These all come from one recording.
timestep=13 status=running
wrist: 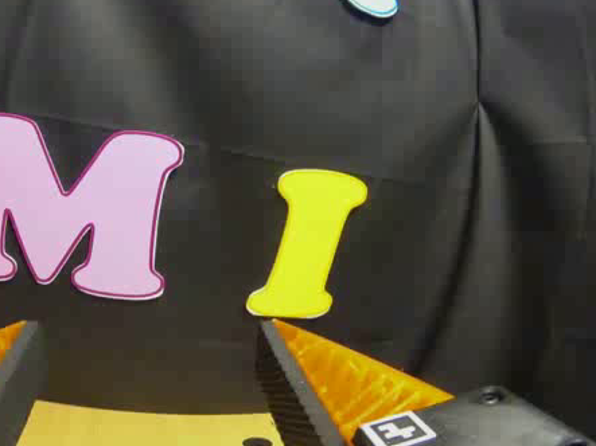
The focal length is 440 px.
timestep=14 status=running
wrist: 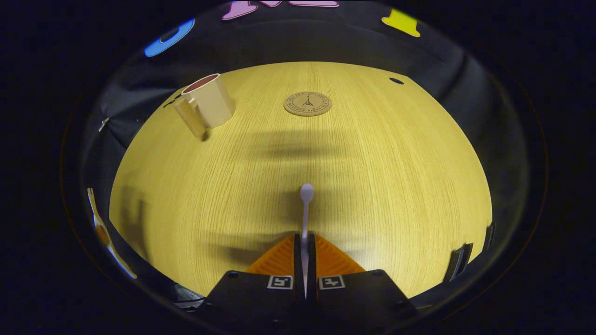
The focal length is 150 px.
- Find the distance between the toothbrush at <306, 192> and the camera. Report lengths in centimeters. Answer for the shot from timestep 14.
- Approximately 17.5 cm
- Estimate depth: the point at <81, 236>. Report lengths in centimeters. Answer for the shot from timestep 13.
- Approximately 61.6 cm
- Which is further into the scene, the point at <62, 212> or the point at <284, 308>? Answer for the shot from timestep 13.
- The point at <284, 308>
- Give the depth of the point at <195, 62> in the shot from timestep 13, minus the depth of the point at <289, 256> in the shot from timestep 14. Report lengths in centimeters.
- 55.5 cm
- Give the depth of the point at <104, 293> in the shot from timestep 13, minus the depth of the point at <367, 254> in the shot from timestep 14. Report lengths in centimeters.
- 51.7 cm
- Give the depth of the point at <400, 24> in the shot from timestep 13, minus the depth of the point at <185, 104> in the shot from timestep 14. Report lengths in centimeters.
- 72.5 cm
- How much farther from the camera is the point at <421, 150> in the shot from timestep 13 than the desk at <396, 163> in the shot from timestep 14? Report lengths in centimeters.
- 70.6 cm
